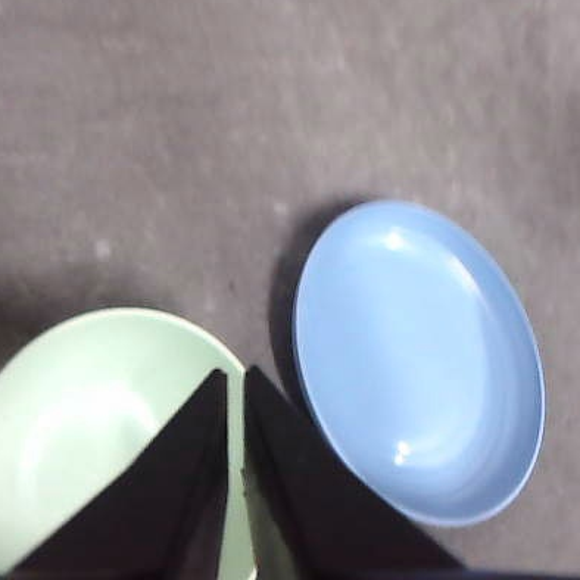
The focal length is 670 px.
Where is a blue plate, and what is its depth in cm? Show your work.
Pixel: (418, 351)
Opposite edges: (331, 223), (507, 504)
Size in the image = √((507 - 331)² + (504 - 223)²) = 332 px
Real size ≈ 19.8 cm
Depth = focal length × real size / size in the image = 670 × 19.8 / 332 = 40.0 cm
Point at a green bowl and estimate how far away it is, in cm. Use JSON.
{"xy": [72, 439], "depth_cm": 32.2}
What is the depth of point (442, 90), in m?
0.568
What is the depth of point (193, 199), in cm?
40.3
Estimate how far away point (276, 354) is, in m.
0.391
